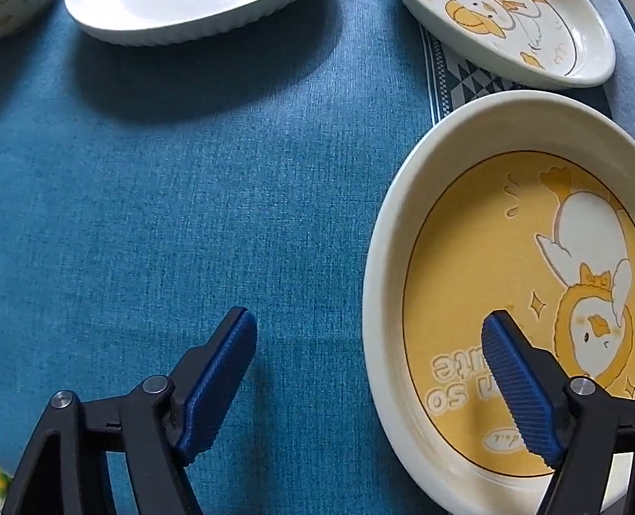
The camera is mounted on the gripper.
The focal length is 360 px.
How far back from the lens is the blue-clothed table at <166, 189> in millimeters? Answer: Approx. 143 millimetres
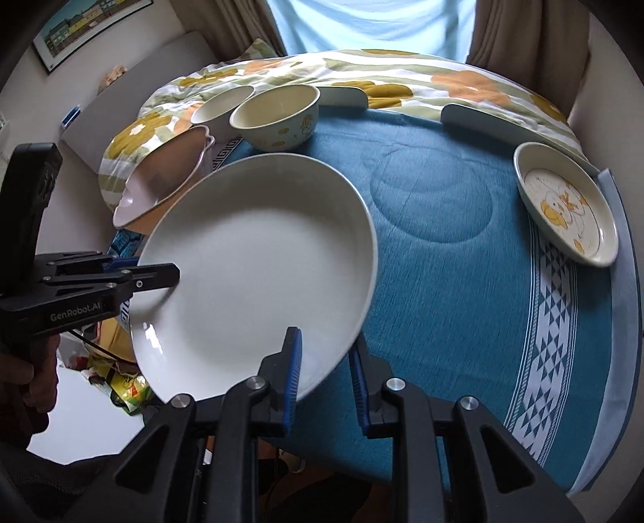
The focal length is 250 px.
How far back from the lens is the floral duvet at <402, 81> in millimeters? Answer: Approx. 603 millimetres
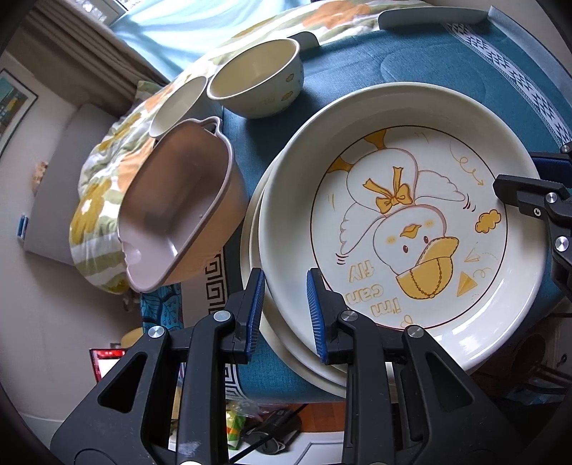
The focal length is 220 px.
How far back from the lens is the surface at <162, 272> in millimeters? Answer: Approx. 177 millimetres
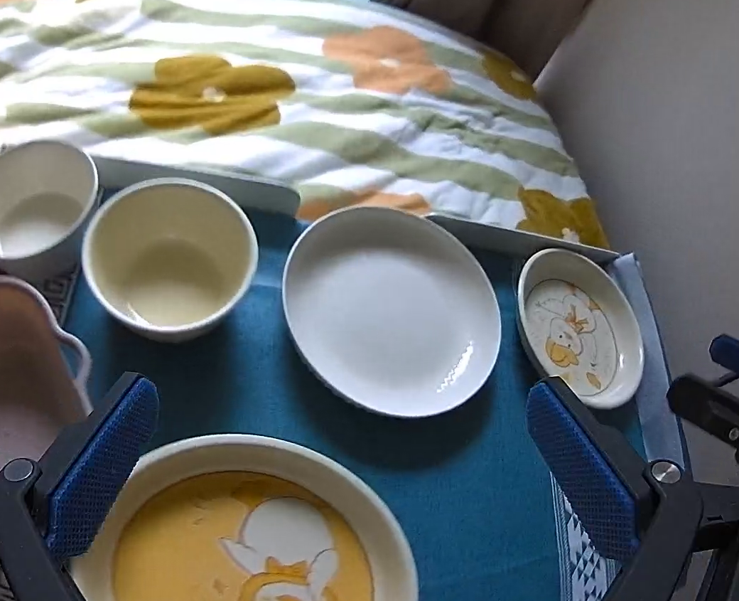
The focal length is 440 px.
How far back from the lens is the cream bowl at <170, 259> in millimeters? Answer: Approx. 300 millimetres
